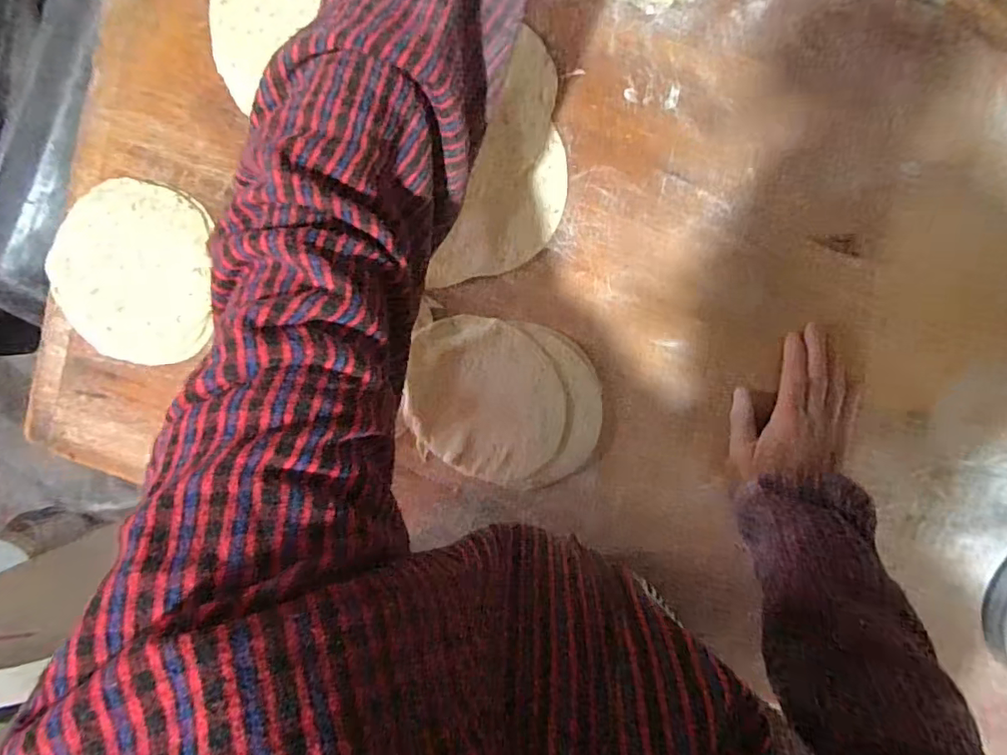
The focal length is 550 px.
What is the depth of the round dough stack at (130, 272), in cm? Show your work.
Opposite edges: (129, 178), (129, 363)
Actual size ≈ 17.4 cm
Size in pixels = 363 - 178 = 185 px
Depth = focal length × actual size / size in pixels = 550 × 17.4 / 185 = 51.7 cm
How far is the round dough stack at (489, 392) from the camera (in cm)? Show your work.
Opposite edges: (402, 402), (603, 402)
Actual size ≈ 18.5 cm
Size in pixels = 603 - 402 = 201 px
Depth = focal length × actual size / size in pixels = 550 × 18.5 / 201 = 50.6 cm
